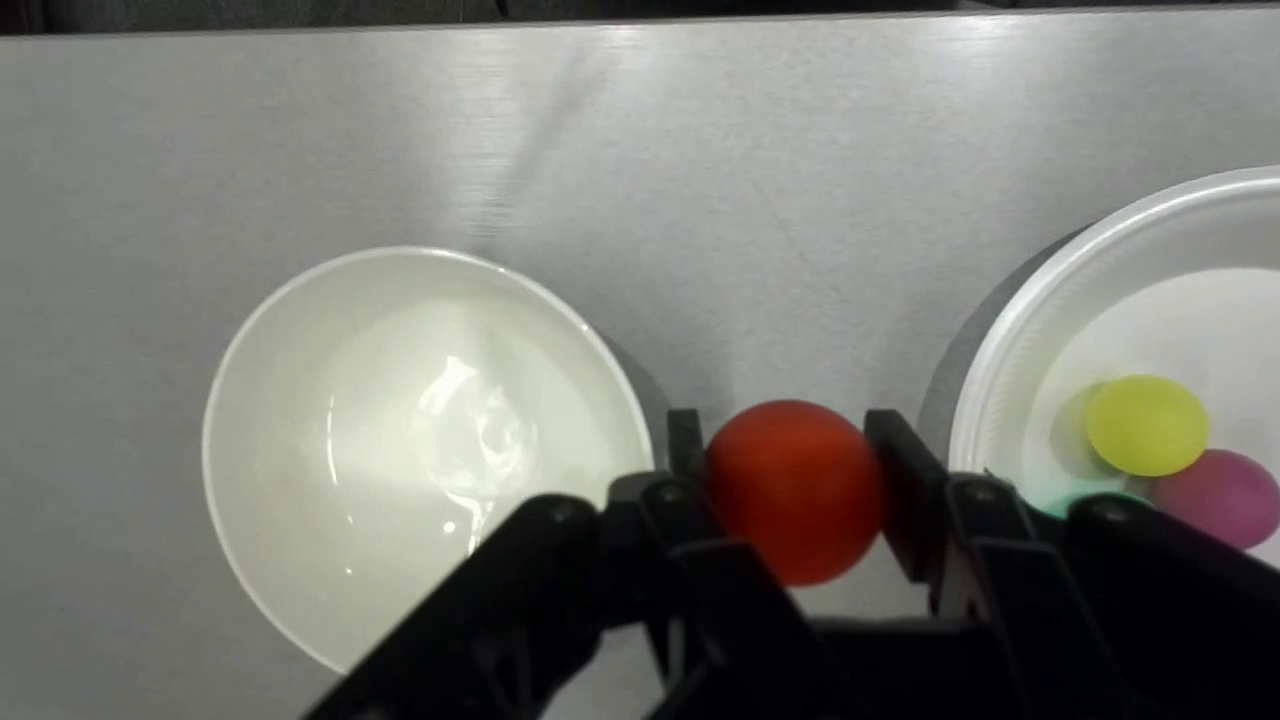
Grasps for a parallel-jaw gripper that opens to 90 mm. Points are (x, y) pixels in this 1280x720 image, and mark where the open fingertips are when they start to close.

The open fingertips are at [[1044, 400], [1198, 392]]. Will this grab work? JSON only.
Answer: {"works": true}

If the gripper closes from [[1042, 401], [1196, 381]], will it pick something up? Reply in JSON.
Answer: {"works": true}

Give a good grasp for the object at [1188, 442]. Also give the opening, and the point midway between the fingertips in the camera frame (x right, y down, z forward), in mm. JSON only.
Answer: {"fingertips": [[1050, 472], [1180, 343]], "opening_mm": 71, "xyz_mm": [192, 19, 300]}

